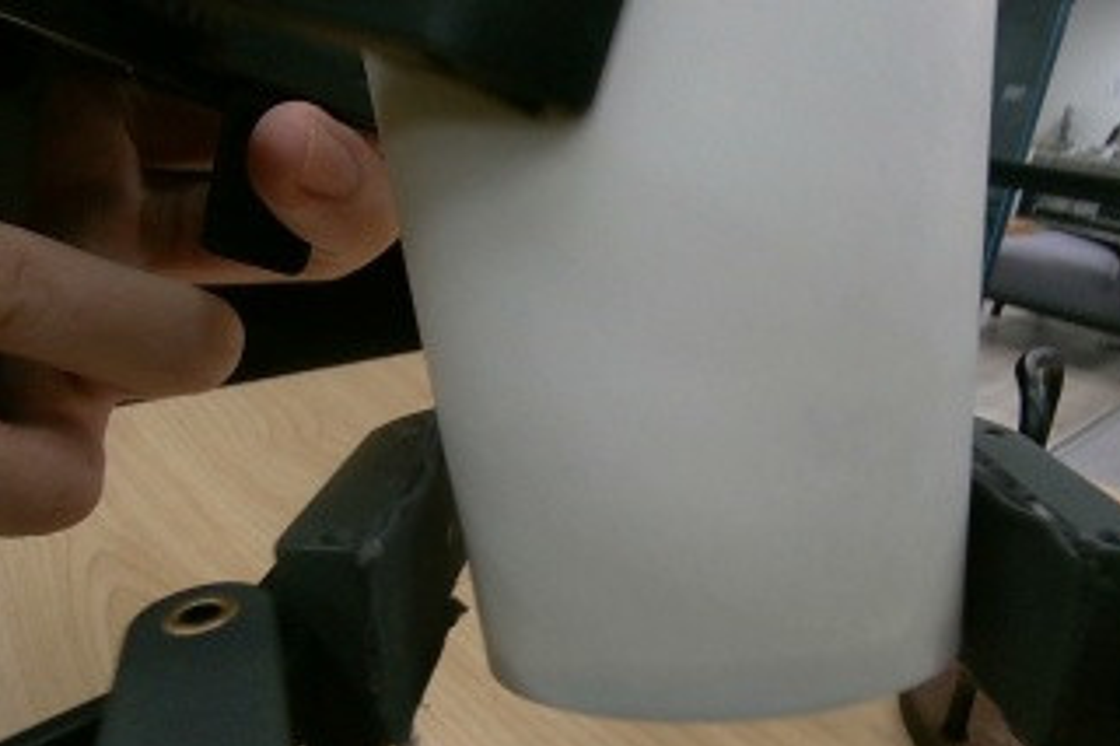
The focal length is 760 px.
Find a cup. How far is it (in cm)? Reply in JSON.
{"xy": [691, 369], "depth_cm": 5.9}
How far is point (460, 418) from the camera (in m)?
0.071
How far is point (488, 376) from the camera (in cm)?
6.6
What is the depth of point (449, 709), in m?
0.248
